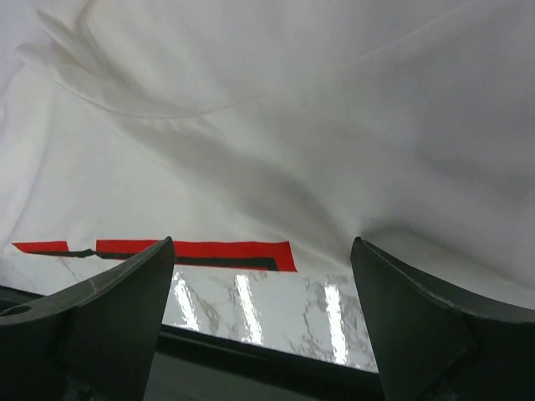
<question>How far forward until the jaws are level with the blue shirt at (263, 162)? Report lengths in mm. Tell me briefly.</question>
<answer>I can't tell, because I don't see any blue shirt.</answer>
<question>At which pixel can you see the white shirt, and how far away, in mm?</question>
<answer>(292, 100), 142 millimeters</answer>
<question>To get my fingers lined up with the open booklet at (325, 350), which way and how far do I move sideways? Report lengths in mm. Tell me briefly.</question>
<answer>I don't see an open booklet.</answer>
